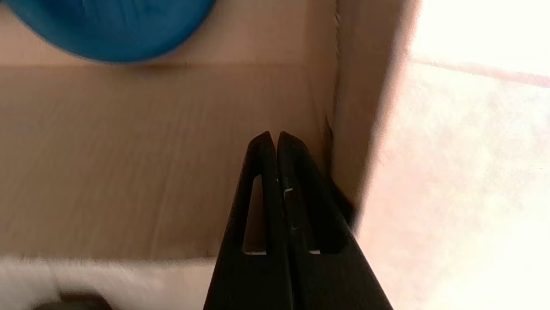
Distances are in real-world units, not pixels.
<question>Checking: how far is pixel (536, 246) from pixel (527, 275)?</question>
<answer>Straight line: 4.0 centimetres.</answer>
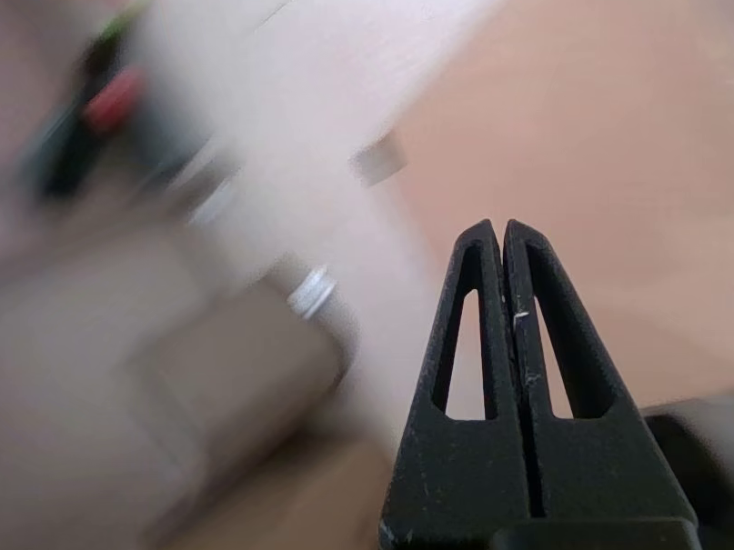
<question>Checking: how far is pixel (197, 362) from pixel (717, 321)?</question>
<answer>Straight line: 79.6 centimetres.</answer>
